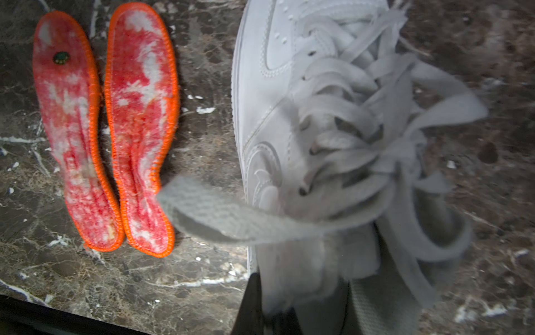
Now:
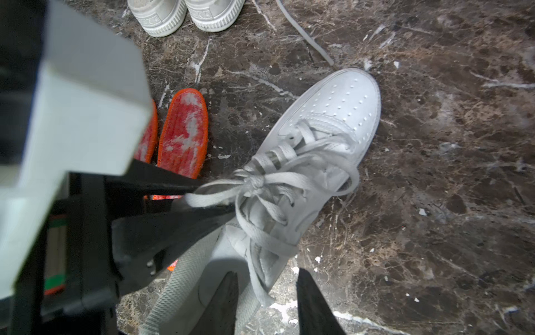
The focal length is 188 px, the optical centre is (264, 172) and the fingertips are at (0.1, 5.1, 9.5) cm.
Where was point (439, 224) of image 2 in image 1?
[467, 177]
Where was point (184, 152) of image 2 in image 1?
[147, 107]
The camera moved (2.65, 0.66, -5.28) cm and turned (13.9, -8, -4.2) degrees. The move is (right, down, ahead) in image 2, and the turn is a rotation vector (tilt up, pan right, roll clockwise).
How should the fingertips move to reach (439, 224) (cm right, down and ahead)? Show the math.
Same point in image 1: (467, 177)
Lens distortion: small
Without the rotation = (467, 177) rotated by (-13.9, 8, 4.2) degrees = (546, 250)
Shift in x = 546 - 439 = 107 px
Pixels from centre = 546 - 264 = 282 px
Depth = (focal length × move right - pixels from centre × move ahead) / shift = (188 × 2.65 - 282 × (-5.28)) / 107 = (498.2 - (-1488.96)) / 107 = 1987.16 / 107 = 18.6 cm
Right of the camera ≈ 17.4 cm
Down from the camera ≈ 4.9 cm
From the fingertips = (right, down, depth) - fingertips = (17.4, 4.9, 18.6) - (0.1, 5.1, 9.5) = (17.3, -0.2, 9.1) cm
Between the fingers? no
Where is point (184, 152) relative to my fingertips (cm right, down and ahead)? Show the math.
Same point in image 1: (147, 107)
Lens distortion: small
Without the rotation = (147, 107) rotated by (-13.9, 8, 4.2) degrees = (189, 151)
Shift in x = 189 - 184 = 5 px, too small to triangulate
Estimated depth ≈ 26.1 cm
Right of the camera ≈ -11.2 cm
Down from the camera ≈ -2.5 cm
From the fingertips = (right, down, depth) - fingertips = (-11.2, -2.5, 26.1) - (0.1, 5.1, 9.5) = (-11.3, -7.6, 16.6) cm
Between the fingers? no
